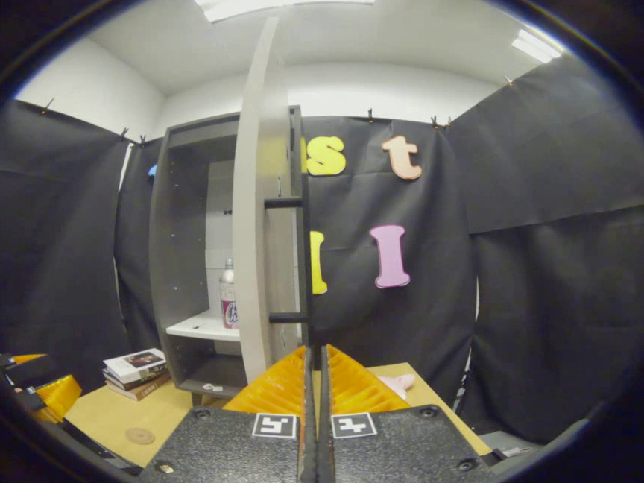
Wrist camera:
**Question:** How far does the spot at x=253, y=233 lie from the point of view of this shot?
**Answer:** 136 mm.

**Question:** I want to know how far the spot at x=151, y=391 is from the camera.
**Answer:** 509 mm.

**Question:** Give the depth of the spot at x=388, y=97 relative to the camera.
**Answer:** 1230 mm.

**Question:** depth of the spot at x=156, y=191
**Answer:** 461 mm.

**Question:** What is the distance between the spot at x=388, y=97 and the spot at x=330, y=117, measured point to point?
**Answer:** 511 mm.

**Question:** What's the depth to the spot at x=330, y=117?
**Answer:** 1095 mm.

**Question:** Compute the norm of the vector from the spot at x=443, y=392 to the spot at x=156, y=191.
**Answer:** 1518 mm.

**Question:** Would the spot at x=181, y=206 be farther from the viewpoint than the spot at x=443, y=392? Write 1 for yes and 0 for no.
**Answer:** 0

